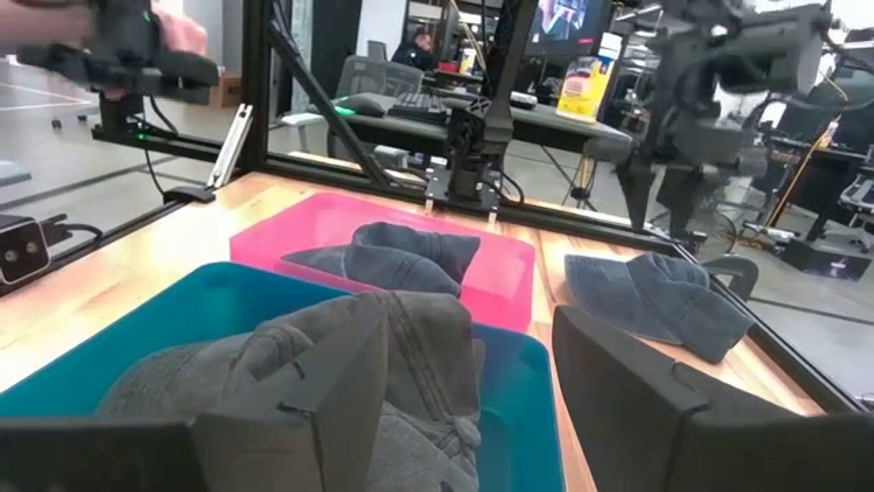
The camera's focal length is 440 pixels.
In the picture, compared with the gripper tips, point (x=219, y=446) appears lower.
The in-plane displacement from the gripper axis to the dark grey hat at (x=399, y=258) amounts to 0.041 m to the left and 0.087 m down.
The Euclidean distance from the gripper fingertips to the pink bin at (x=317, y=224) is 0.399 m.
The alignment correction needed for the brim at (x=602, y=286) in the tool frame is 0.181 m to the right and 0.161 m down.
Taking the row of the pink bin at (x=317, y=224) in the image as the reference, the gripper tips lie below it.
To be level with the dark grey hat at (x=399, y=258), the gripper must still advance 0.258 m.
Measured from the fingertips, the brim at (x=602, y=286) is 0.433 m away.
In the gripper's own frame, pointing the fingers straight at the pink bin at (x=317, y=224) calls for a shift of 0.138 m to the left and 0.089 m down.
